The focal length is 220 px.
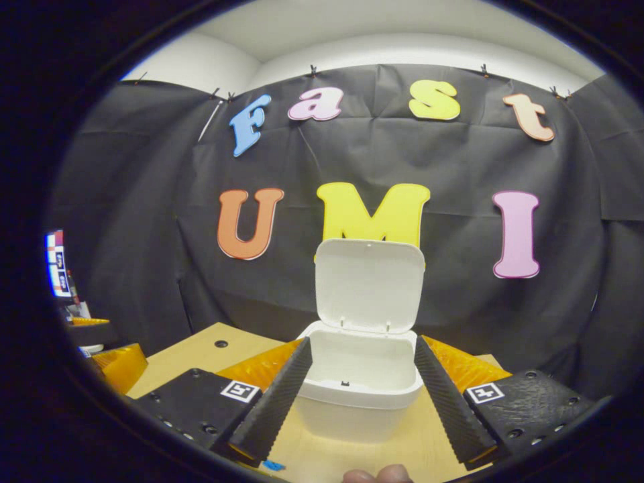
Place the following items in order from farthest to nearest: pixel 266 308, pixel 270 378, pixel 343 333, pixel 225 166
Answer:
pixel 225 166 > pixel 266 308 > pixel 343 333 > pixel 270 378

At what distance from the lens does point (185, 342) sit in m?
0.62

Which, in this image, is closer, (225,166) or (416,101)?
(416,101)

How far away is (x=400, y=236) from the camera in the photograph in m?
0.57

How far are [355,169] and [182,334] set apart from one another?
113.0 centimetres

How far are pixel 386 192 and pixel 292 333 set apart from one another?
0.60 metres

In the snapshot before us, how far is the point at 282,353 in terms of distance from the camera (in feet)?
0.39

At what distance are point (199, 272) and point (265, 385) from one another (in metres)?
0.96

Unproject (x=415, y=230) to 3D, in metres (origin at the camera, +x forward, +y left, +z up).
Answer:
(0.557, -0.251, 0.039)

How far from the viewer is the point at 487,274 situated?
18.56 inches

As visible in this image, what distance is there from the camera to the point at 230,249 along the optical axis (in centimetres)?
79.6

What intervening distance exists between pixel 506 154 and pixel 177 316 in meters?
1.50

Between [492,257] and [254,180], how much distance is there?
2.753 ft

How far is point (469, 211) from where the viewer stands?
19.67 inches

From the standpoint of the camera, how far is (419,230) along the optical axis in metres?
0.55

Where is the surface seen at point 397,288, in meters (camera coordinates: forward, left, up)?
(0.312, -0.113, -0.079)

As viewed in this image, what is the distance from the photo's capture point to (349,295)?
0.34m

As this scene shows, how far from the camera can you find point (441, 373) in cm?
7.8

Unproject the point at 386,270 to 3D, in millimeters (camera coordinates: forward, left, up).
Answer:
(312, -95, -48)

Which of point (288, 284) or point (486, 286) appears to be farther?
point (288, 284)

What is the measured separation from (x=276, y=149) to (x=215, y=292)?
0.69 m

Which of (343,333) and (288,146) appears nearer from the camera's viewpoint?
(343,333)

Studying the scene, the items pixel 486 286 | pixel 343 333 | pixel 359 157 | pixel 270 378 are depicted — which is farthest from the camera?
pixel 359 157
